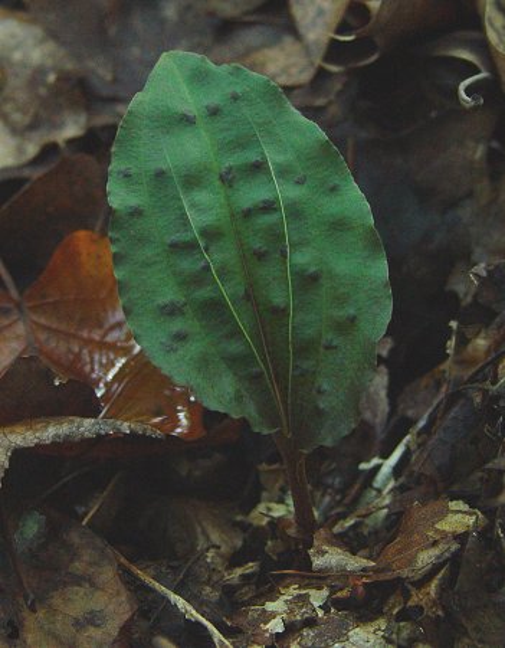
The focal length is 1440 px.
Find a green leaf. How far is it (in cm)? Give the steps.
Pixel: (246, 251)
Endpoints: (163, 55), (327, 444)
Apparent size = √((327 − 163)² + (444 − 55)²) = 422 px
Physical size ≈ 7.3 cm
Distance = focal length × physical size / apparent size = 1440 × 7.3 / 422 = 24.9 cm
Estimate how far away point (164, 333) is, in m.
0.248
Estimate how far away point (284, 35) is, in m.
0.344
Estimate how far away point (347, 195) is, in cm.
24.8
